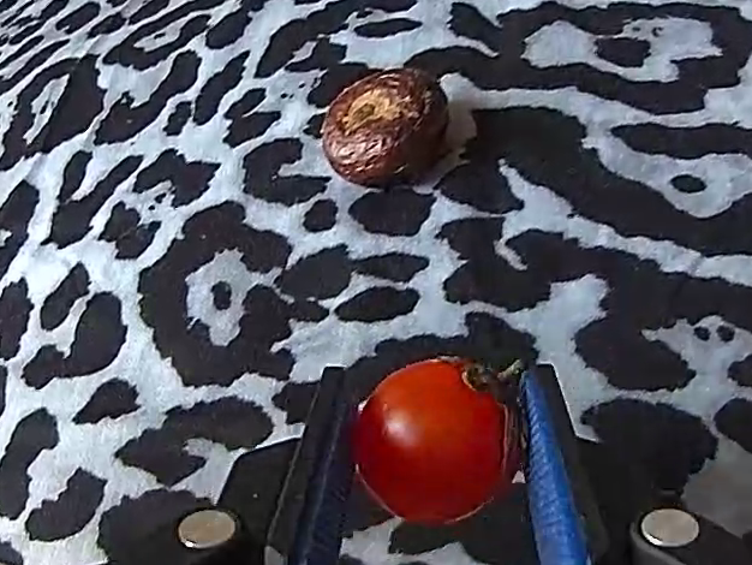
From this photo, how wide is the brown wrinkled fruit? Answer: 3.9 centimeters
From the brown wrinkled fruit located at <381, 136>, how far is the red tomato located at <434, 434>? Answer: 12.3 centimeters
